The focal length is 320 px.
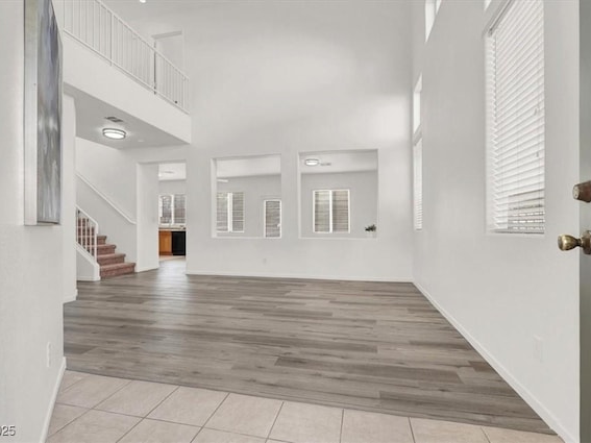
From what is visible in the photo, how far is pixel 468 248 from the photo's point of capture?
2.64 meters

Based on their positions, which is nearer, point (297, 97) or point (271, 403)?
point (271, 403)

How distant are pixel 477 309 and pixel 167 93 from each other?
252 inches

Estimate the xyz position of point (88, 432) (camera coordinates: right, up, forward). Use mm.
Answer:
(-986, -999, 1511)

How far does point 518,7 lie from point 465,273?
6.18 ft

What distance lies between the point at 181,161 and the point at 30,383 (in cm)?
559

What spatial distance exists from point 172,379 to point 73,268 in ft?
10.5

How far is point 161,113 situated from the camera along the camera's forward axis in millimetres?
5349

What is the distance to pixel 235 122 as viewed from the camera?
20.0 feet

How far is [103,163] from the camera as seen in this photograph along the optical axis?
688cm

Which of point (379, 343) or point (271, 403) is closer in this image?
point (271, 403)

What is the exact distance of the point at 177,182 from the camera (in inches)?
473

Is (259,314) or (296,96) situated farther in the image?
(296,96)

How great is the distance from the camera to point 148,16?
650 cm

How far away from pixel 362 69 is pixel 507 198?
4321 mm

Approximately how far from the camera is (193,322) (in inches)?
126

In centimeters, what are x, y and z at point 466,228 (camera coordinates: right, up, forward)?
(141, -6, 268)

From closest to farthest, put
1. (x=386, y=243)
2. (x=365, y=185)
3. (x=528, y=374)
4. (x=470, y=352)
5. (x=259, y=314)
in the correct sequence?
(x=528, y=374) < (x=470, y=352) < (x=259, y=314) < (x=386, y=243) < (x=365, y=185)

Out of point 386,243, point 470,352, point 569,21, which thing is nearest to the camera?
point 569,21

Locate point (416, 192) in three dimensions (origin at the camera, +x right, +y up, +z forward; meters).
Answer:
(1.91, 0.46, 5.14)

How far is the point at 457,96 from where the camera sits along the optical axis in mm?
2859

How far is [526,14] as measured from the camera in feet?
6.16

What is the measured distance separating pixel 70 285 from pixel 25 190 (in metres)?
3.74
